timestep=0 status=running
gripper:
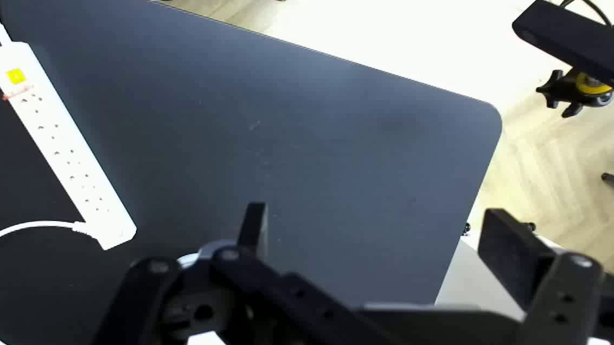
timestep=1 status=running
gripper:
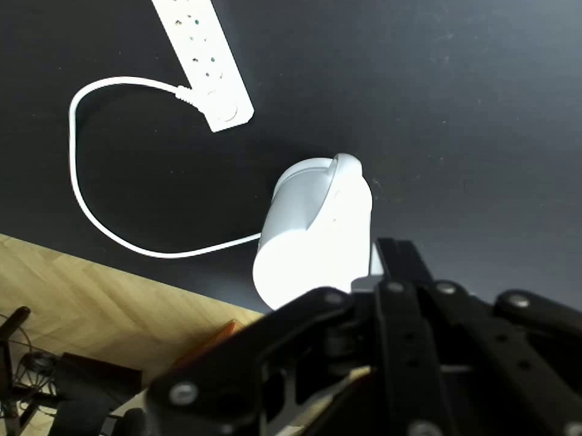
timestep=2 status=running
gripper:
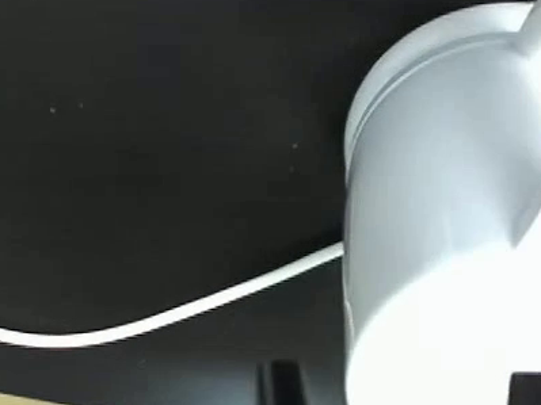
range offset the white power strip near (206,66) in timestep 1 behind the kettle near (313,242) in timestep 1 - 3.3 inches
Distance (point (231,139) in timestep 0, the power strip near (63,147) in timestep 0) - 9.9 inches
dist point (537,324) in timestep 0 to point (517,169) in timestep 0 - 68.9 inches
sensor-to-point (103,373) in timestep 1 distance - 75.8 inches
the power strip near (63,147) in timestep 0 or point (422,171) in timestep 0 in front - The power strip near (63,147) in timestep 0
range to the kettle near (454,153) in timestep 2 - 13.9 inches
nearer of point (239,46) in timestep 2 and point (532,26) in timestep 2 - Point (532,26) in timestep 2
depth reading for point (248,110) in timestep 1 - 21.6 inches
